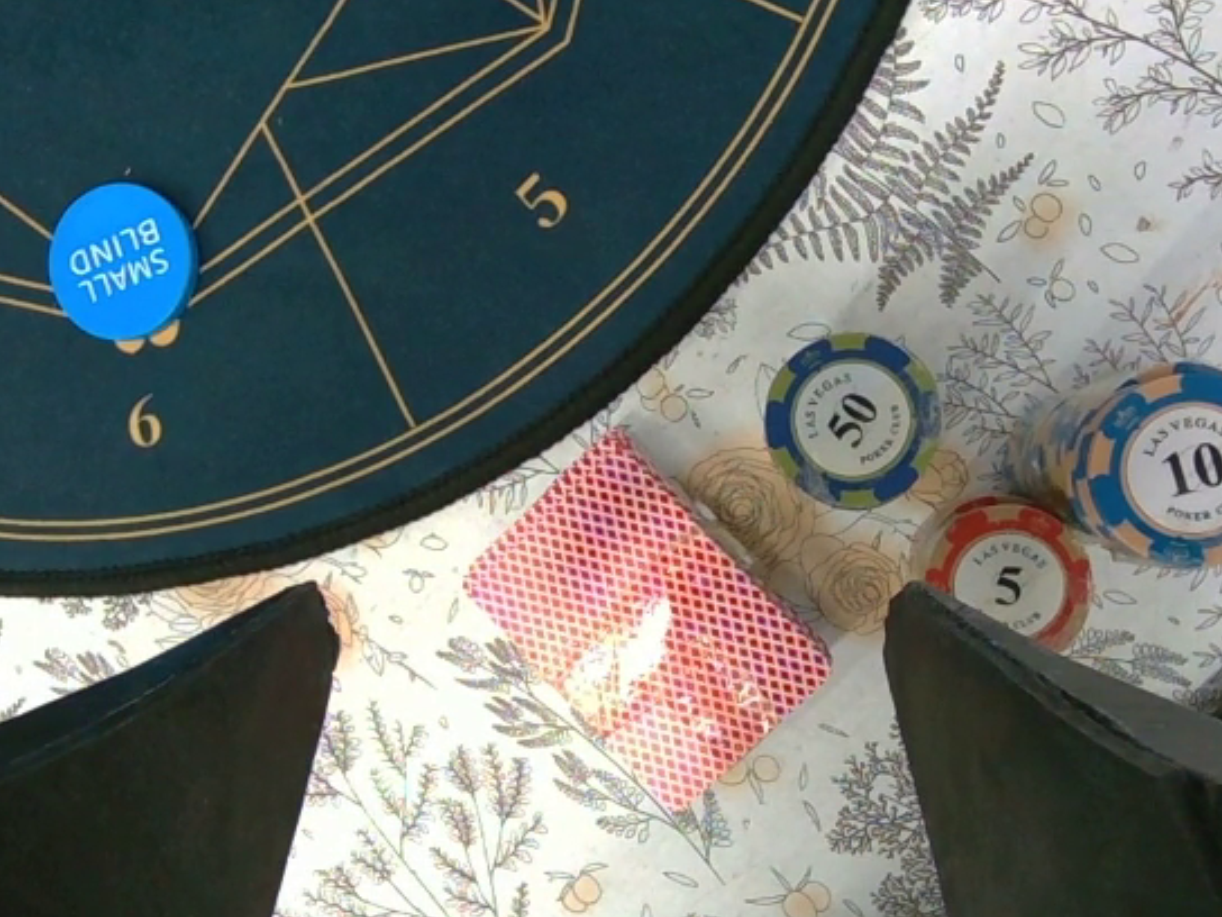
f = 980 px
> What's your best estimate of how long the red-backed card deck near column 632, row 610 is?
92 millimetres
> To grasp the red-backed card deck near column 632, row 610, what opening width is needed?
62 millimetres
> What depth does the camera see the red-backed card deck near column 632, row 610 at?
278 millimetres
